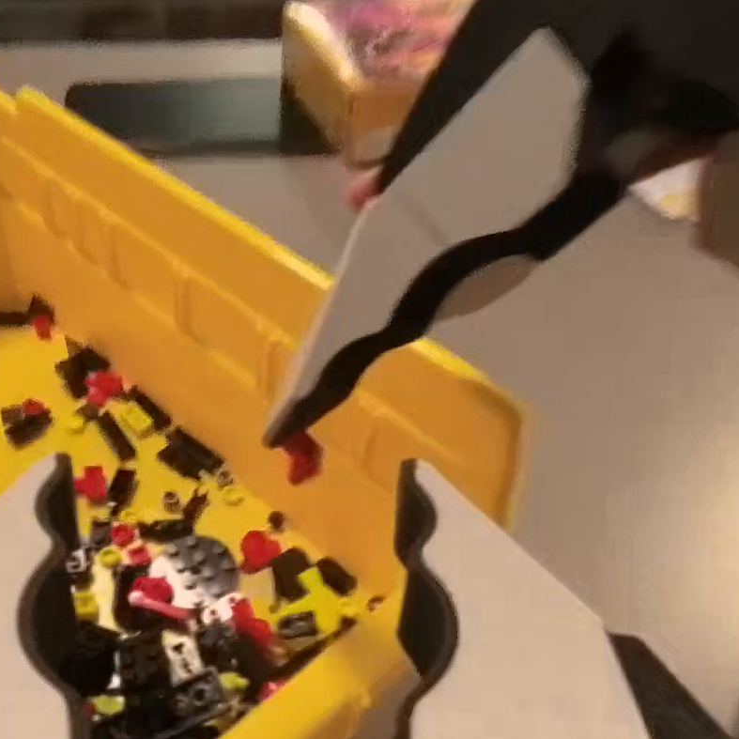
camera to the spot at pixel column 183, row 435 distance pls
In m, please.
0.311 metres.
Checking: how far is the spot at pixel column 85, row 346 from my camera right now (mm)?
350 millimetres.
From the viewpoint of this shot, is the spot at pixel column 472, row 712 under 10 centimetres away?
Yes.
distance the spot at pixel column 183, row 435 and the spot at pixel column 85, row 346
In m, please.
0.077 metres.
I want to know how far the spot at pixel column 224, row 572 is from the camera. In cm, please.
26.3 centimetres.
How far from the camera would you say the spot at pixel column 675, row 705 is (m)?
0.082 metres.
